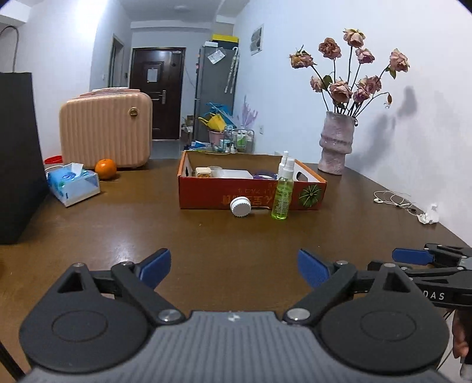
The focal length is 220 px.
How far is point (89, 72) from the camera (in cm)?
196.6
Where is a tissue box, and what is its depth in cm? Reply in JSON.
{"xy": [74, 183], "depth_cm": 39.7}
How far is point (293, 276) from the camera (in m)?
0.300
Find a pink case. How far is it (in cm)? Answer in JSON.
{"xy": [106, 130], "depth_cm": 55.4}
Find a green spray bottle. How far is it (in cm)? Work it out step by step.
Location: (282, 193)
Opposite edges: (279, 220), (290, 157)
Apparent span = √((290 - 279)² + (220 - 157)²) = 64 px
Physical span ≈ 12.9 cm
Depth = focal length × physical span / apparent span = 220 × 12.9 / 64 = 44.3 cm
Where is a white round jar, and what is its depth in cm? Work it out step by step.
Location: (240, 207)
Opposite edges: (230, 209), (250, 204)
Apparent span = √((250 - 230)² + (209 - 204)²) = 21 px
Physical span ≈ 4.1 cm
Depth = focal length × physical span / apparent span = 220 × 4.1 / 21 = 43.0 cm
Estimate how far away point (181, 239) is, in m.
0.357
